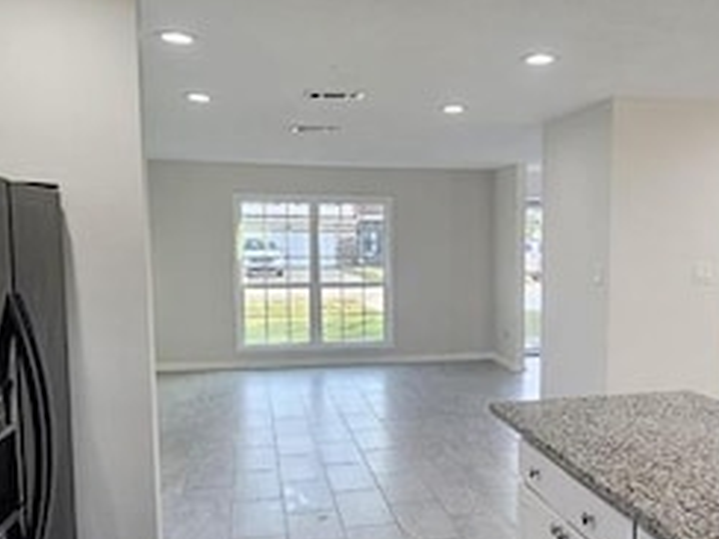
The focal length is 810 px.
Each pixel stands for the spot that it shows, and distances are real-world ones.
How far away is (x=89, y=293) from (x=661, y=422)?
1.81 m

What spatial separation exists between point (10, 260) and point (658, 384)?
3748 mm

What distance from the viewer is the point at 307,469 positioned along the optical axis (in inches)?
207

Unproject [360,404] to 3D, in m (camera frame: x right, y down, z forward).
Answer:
(0.04, 1.21, 7.19)

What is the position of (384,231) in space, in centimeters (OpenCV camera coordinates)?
(34, -44, 962)

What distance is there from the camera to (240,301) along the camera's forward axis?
9.39 metres

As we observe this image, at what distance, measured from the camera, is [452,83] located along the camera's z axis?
4315mm

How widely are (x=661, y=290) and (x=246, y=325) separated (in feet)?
18.9

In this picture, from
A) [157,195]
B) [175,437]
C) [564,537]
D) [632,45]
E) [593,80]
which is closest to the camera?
[564,537]

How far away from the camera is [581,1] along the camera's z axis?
2.78 metres

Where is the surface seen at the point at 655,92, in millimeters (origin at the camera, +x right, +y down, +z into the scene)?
(1646, -975, 4350)

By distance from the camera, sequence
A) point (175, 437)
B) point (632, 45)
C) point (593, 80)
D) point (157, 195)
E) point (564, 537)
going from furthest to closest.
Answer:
1. point (157, 195)
2. point (175, 437)
3. point (593, 80)
4. point (632, 45)
5. point (564, 537)

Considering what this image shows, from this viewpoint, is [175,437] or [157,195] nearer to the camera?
[175,437]

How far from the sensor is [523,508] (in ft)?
8.75

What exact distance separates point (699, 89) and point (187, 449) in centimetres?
414

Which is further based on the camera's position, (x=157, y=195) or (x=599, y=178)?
(x=157, y=195)

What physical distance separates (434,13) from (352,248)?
6.68 m

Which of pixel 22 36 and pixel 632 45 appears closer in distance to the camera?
pixel 22 36

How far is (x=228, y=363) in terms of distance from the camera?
939 centimetres

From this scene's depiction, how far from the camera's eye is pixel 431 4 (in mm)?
2902

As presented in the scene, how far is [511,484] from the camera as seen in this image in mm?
4738

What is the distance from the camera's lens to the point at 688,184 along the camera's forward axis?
15.0 feet

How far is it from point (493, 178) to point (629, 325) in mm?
5334
